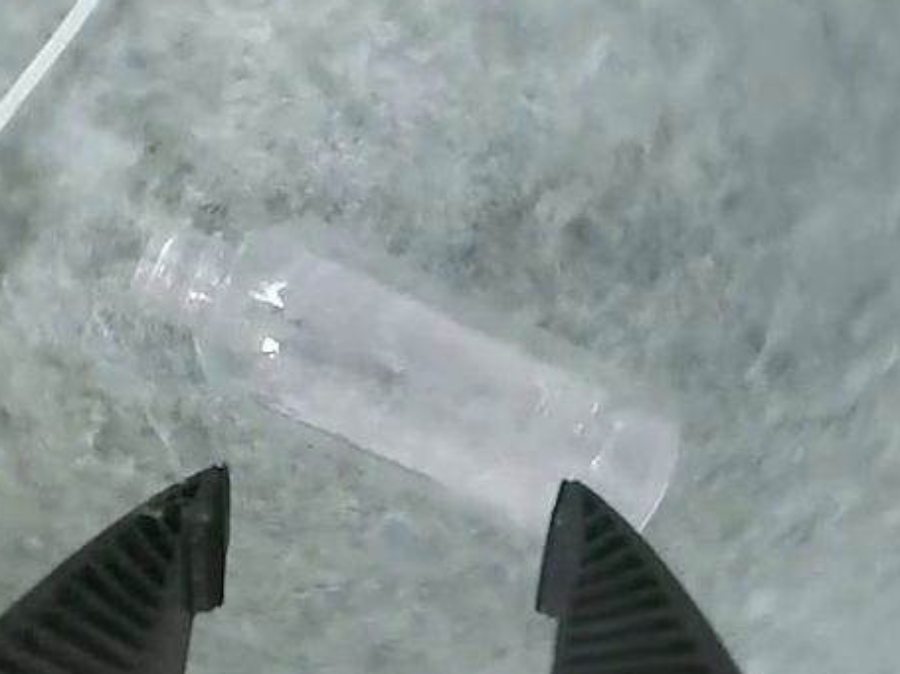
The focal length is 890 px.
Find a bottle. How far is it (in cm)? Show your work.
Location: (495, 416)
Edge pixels: (146, 247), (663, 492)
Span in pixels = sqrt((663 - 146)^2 + (492 - 247)^2) = 572 px
Physical span: about 14.3 cm
Depth = focal length * physical span / span in pixels = 890 * 14.3 / 572 = 22.2 cm
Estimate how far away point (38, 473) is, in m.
0.21
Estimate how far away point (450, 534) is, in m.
0.23
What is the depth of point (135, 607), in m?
0.10
